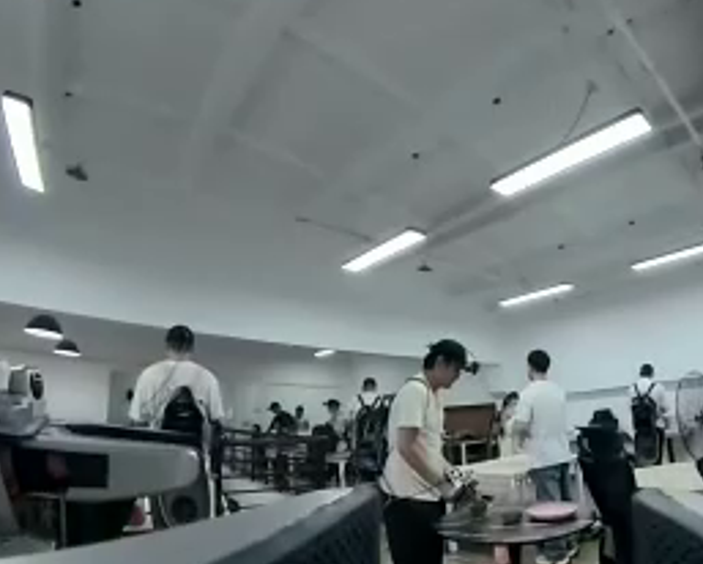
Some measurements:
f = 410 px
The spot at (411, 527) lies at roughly 1.77 meters from the camera.
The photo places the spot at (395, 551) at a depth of 1.77 meters.
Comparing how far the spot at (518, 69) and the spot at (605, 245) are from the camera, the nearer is the spot at (518, 69).
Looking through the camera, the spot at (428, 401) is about 1.90 meters away.
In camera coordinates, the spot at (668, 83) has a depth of 2.50 meters.
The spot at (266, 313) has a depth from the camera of 5.69 meters.
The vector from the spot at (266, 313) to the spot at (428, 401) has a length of 4.07 meters.
